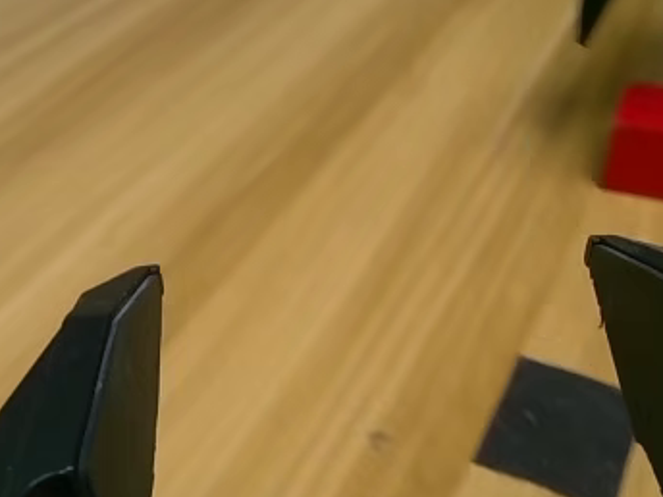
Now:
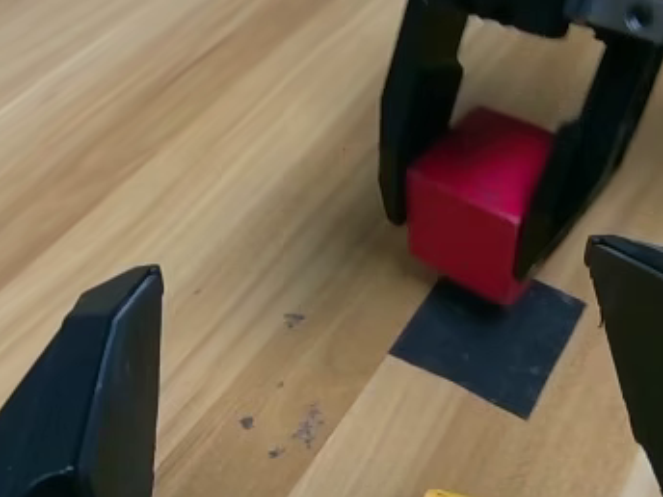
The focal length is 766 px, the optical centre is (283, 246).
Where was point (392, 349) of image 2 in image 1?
[474, 459]
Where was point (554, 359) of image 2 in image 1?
[626, 454]
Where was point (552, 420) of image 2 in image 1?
out of view
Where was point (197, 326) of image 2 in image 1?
[286, 453]
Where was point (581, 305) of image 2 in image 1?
hidden
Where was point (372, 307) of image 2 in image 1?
[448, 419]
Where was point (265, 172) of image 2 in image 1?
[322, 297]
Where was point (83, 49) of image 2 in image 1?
[131, 192]
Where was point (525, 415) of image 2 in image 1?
out of view
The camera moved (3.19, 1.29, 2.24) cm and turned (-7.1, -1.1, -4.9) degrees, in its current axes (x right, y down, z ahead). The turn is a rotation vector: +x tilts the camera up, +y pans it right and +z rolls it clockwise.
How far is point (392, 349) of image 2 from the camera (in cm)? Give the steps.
In image 1: (474, 459)
Lens distortion: small
With the camera's turn undone = (474, 459) rotated by (7.1, 1.1, 4.9) degrees = (470, 376)
Parallax in x = 470 − 392 = 78 px
Pixels from centre = 470 − 283 = 187 px
Depth = (focal length × move right − pixels from centre × move ahead) ÷ parallax = (766 × 3.19 − 187 × 2.24) ÷ 78 = (2443.54 − 418.88) ÷ 78 = 2024.66 ÷ 78 = 26.0 cm
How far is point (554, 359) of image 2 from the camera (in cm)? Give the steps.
In image 1: (626, 454)
Lens distortion: small
With the camera's turn undone = (626, 454) rotated by (7.1, 1.1, 4.9) degrees = (619, 385)
Parallax in x = 619 − 554 = 65 px
Pixels from centre = 619 − 283 = 336 px
Depth = (focal length × move right − pixels from centre × move ahead) ÷ parallax = (766 × 3.19 − 336 × 2.24) ÷ 65 = (2443.54 − 752.64) ÷ 65 = 1690.9 ÷ 65 = 26.0 cm
